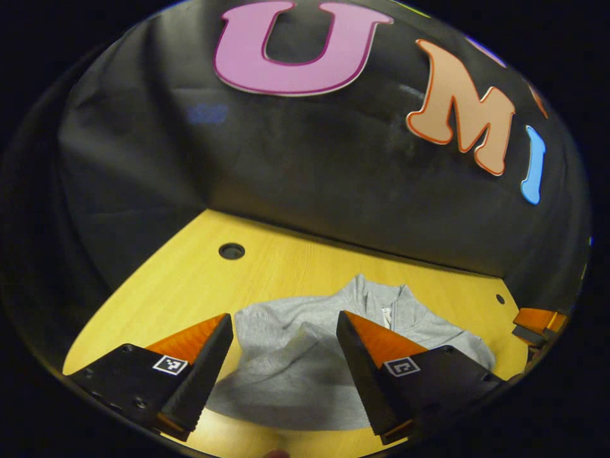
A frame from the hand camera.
- is the point at (138, 309) more distant from the lens than the point at (149, 208)
(a) Yes
(b) No
- b
- Which sits further from the lens, the point at (257, 249) or the point at (335, 162)?
(a) the point at (257, 249)
(b) the point at (335, 162)
- a
- How far off is the point at (138, 309) from the point at (149, 208)?
(a) 6.3 centimeters
(b) 51.8 centimeters
(c) 12.7 centimeters
(d) 25.7 centimeters
- d
- what is distance of the point at (243, 255) to the camera
(a) 66.1 centimeters
(b) 36.6 centimeters
- b
- How far apart are the point at (370, 287) and the point at (219, 125) in real space, point to point?
(a) 23.7 centimeters
(b) 41.9 centimeters
(c) 13.4 centimeters
(d) 74.1 centimeters
- b
- Is the separation between the point at (370, 287) and the camera under 20 centimeters?
(a) Yes
(b) No
- b
- Camera-to-point at (219, 125) range?
(a) 7.3 centimeters
(b) 26.5 centimeters
(c) 50.5 centimeters
(d) 13.9 centimeters
- b
- How far is the point at (243, 255) located from the point at (335, 162)?
(a) 74.9 centimeters
(b) 24.9 centimeters
(c) 43.2 centimeters
(d) 130.0 centimeters
- b
